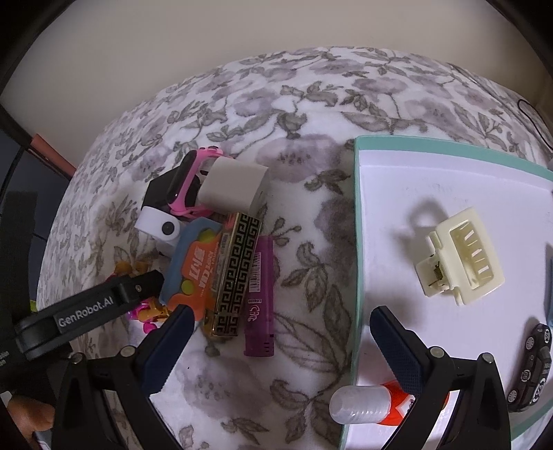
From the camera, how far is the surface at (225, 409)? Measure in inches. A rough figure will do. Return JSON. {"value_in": 5}
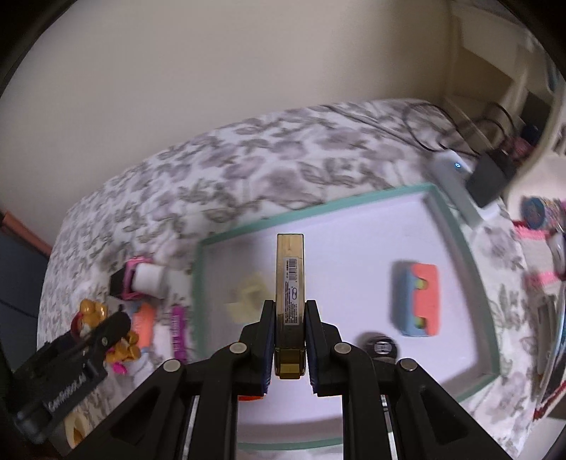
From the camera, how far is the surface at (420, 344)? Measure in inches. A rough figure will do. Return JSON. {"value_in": 7}
